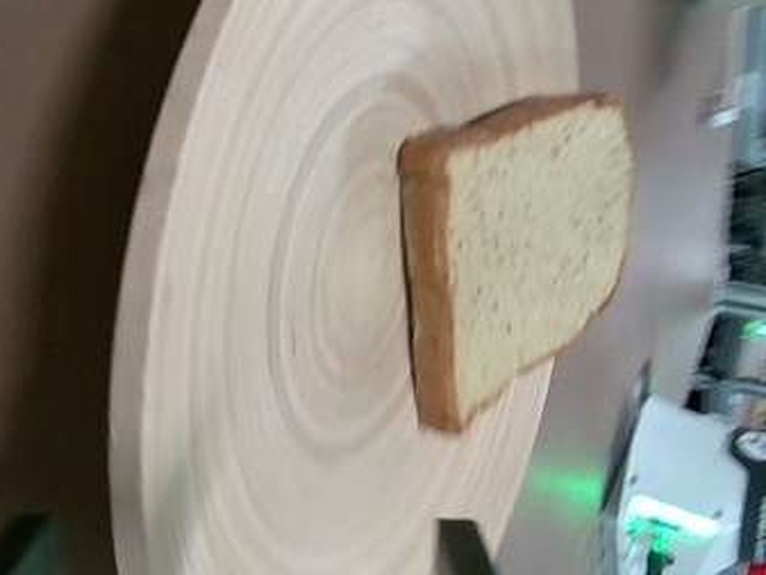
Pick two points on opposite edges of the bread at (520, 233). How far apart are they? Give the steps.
True span: about 10.6 cm
Edge pixels: (511, 104), (530, 367)
Apparent span = sqrt((530 - 511)^2 + (367 - 104)^2) = 264 px
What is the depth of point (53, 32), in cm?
17.8
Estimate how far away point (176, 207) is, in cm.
16.2
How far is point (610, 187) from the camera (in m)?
0.393
